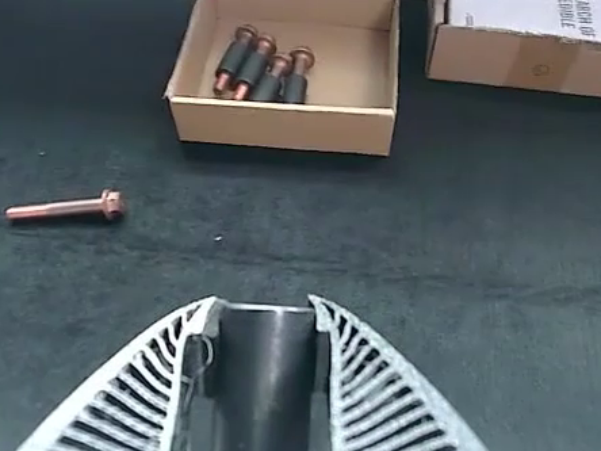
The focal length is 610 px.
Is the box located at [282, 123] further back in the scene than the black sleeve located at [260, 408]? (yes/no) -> yes
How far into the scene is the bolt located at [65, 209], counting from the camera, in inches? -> It's about 15.9in away.
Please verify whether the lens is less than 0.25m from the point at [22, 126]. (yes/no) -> no
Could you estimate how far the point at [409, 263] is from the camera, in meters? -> Approximately 0.397m.
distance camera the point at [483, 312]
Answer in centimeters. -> Somewhere near 37.8cm.
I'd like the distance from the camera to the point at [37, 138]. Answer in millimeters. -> Roughly 447mm from the viewpoint.
